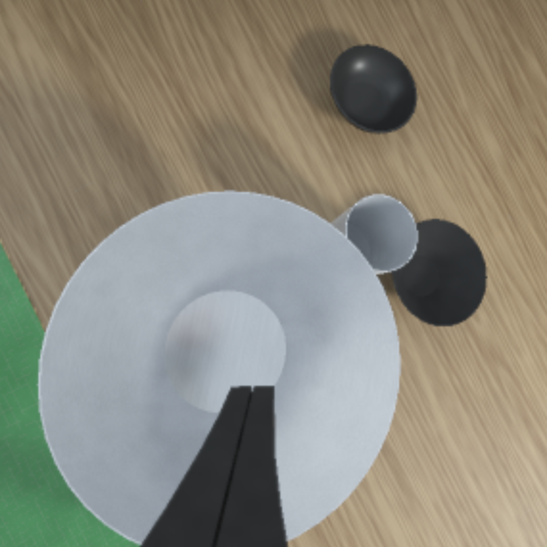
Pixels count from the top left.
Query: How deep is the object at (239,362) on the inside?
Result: 0.12m
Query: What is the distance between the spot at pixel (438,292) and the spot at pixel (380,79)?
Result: 0.27m
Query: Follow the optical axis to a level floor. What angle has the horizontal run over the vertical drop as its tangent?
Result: 13°
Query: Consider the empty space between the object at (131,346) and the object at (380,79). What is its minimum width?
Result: 0.18m
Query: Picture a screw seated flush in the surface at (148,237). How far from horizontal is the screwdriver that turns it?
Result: 28°
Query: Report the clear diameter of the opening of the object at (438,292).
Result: 0.12m
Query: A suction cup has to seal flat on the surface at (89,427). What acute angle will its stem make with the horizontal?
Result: 29°
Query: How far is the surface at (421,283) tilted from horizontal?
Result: 1°
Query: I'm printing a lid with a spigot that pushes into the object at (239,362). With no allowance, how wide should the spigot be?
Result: 0.25m
